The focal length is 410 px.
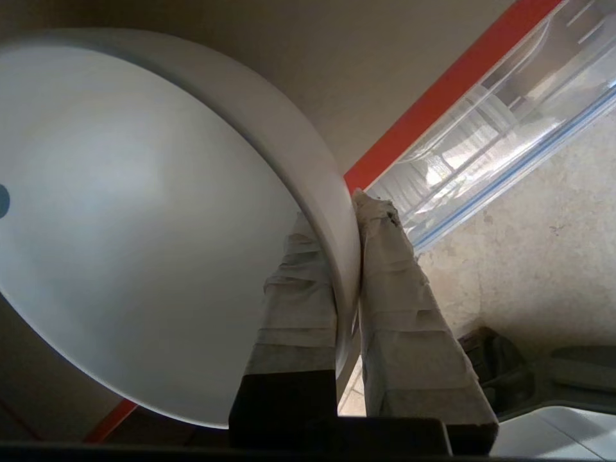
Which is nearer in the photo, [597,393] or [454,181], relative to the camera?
[454,181]

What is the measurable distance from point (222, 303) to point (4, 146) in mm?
89

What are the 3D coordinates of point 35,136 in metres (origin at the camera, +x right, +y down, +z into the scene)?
(-0.082, -0.028, 0.123)

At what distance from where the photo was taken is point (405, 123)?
0.138 meters

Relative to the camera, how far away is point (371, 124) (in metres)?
0.139

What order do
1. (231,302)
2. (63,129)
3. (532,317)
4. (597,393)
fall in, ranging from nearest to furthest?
(63,129) → (231,302) → (597,393) → (532,317)

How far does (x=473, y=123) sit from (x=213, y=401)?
26.2cm

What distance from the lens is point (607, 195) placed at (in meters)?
0.525

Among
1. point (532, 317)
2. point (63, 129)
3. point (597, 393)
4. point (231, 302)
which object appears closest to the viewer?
point (63, 129)

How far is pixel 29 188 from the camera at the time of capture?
0.431ft

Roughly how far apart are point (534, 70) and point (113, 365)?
308mm

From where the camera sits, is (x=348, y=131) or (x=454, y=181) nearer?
(x=348, y=131)

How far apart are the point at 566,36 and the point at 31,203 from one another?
1.049ft

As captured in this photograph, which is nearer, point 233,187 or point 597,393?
point 233,187

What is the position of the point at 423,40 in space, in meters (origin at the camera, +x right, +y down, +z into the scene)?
(0.035, -0.058, 0.125)

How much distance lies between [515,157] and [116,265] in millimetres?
285

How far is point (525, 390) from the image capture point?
0.482 metres

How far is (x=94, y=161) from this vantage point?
13.8cm

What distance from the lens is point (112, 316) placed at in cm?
15.5

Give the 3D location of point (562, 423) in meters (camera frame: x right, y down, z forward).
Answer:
(0.269, 0.203, 0.428)

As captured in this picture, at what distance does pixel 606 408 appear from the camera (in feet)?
1.318

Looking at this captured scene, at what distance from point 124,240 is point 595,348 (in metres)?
0.625

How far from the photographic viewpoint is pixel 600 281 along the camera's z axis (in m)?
0.571
